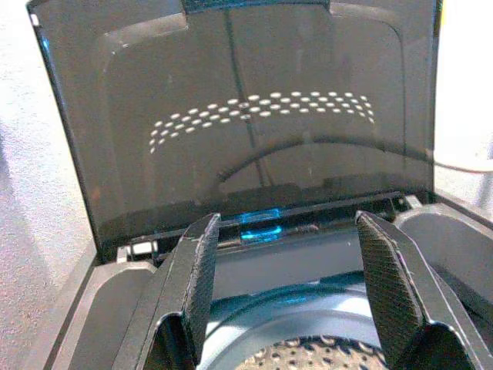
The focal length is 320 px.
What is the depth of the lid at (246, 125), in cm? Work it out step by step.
Real size ≈ 42.5 cm
Edge pixels: (64, 125), (433, 125)
Apparent size = 433 - 64 = 369 px
Distance = focal length * real size / apparent size = 320 * 42.5 / 369 = 36.9 cm
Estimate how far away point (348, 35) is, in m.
0.338
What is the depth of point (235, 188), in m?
0.374
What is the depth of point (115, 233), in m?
0.350
